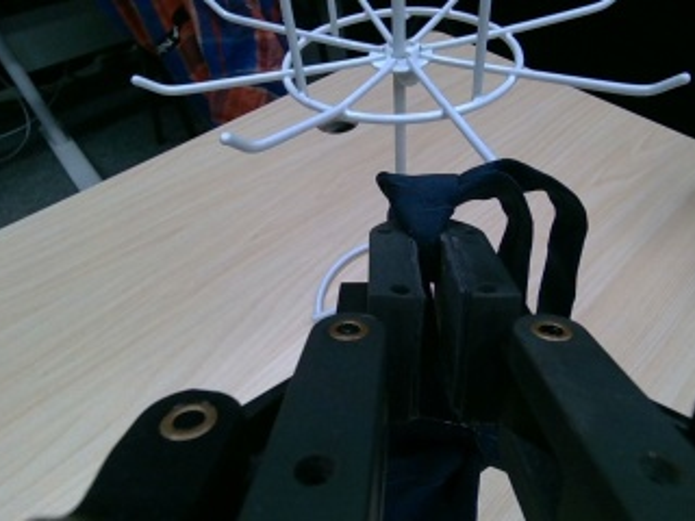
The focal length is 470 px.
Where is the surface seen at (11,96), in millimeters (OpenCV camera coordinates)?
(-1174, -578, 1765)

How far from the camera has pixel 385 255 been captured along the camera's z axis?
0.098 meters

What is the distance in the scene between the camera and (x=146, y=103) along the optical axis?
170.2cm

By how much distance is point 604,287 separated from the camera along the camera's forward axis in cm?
35.5

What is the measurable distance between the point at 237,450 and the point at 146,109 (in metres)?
1.827

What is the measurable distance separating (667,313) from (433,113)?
0.285 m

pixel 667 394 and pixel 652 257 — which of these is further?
pixel 652 257

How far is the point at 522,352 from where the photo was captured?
7.0 cm

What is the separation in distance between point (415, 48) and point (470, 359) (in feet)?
0.511

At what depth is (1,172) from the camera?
5.014 feet

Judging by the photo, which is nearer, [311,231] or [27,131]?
[311,231]

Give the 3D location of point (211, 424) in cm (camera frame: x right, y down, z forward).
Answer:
(-1.7, 2.1, 6.2)

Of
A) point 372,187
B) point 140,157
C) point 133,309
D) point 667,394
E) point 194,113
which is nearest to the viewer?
point 667,394

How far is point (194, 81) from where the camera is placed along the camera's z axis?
1.038 m

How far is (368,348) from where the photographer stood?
7.2cm

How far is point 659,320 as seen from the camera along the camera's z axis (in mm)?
332

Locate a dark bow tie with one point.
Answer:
(441, 200)
